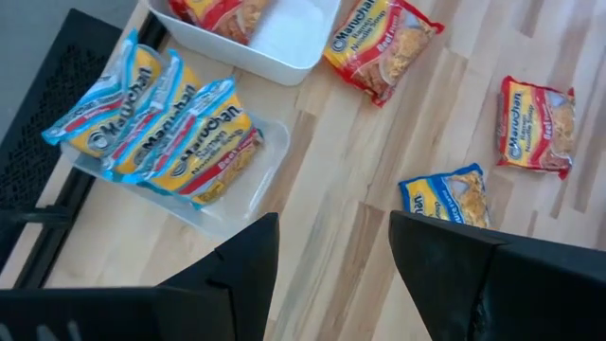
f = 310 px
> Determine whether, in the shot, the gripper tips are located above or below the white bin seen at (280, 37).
below
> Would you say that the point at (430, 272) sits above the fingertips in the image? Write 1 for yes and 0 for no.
0
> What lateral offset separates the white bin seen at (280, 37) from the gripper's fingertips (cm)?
left: 4.6
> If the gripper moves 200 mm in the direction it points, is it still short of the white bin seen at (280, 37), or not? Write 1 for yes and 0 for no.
1
